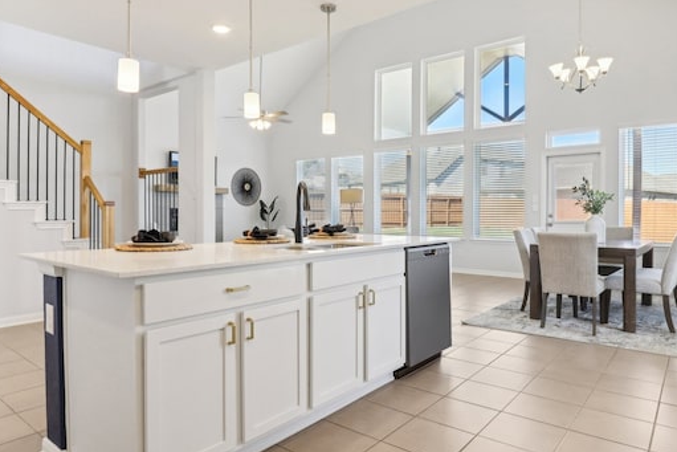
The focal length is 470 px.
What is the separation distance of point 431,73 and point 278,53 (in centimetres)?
291

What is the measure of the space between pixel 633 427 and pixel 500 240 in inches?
212

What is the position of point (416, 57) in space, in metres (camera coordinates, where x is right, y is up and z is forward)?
(1.44, 3.10, 8.48)

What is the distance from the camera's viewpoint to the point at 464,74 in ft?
26.1

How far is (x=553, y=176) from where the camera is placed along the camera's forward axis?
7185 mm

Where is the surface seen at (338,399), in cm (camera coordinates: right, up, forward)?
(0, -97, 266)

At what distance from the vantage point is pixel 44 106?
6.63 meters

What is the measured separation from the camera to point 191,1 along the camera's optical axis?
379 cm

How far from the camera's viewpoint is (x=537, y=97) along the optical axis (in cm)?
715

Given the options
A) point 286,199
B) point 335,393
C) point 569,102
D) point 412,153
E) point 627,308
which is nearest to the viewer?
point 335,393

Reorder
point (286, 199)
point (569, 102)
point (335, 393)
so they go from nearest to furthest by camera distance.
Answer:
point (335, 393), point (569, 102), point (286, 199)

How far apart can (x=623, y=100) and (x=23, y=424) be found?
739 centimetres

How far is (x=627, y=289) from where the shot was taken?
13.8 feet

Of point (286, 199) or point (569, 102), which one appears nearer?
point (569, 102)

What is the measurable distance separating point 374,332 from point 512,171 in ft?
18.5

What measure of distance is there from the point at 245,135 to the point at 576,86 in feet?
21.2

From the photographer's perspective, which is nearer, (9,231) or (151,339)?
(151,339)

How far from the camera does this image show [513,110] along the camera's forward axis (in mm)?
7613

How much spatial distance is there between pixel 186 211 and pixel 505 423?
4.56 meters

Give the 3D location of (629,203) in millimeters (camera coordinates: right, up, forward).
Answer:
(4064, 321, 6562)

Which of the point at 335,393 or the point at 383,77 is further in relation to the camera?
the point at 383,77

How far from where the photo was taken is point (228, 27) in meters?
4.36

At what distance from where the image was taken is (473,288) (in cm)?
655
